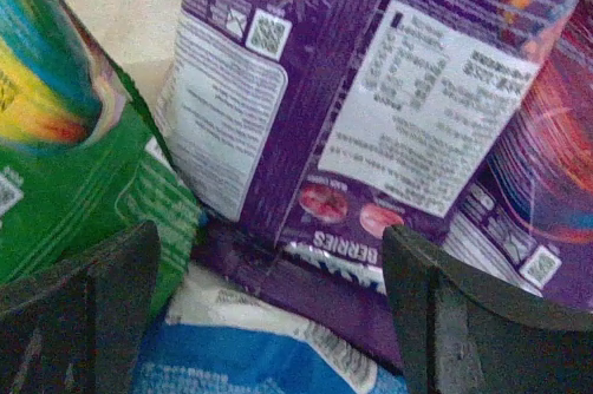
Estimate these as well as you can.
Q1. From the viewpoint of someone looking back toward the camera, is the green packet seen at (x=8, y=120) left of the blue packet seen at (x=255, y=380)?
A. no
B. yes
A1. A. no

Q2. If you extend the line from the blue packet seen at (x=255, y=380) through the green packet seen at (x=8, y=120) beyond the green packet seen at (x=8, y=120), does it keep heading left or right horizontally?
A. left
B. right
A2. A. left

